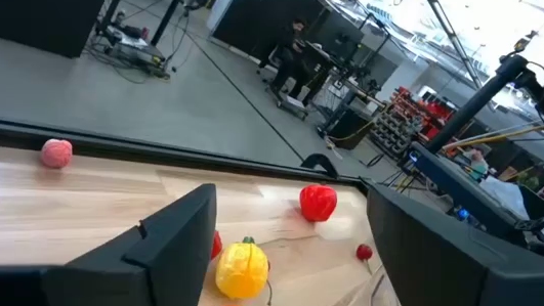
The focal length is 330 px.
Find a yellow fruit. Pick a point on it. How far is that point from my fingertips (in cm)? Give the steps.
Where the fingertips would meet: at (293, 198), depth ≈ 11.0 cm
Yellow fruit: at (243, 265), depth ≈ 28.1 cm
Forward = object depth - fingertip depth = 28.1 - 11.0 = 17.1 cm
Right of the fingertips ≈ -2.7 cm
Down from the fingertips ≈ 8.7 cm
Total distance = √(forward² + right² + down²) = √(17.1² + (-2.7)² + 8.7²) = 19.4 cm
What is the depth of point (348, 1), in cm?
447.9
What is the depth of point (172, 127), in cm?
244.9
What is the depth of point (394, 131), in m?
3.96
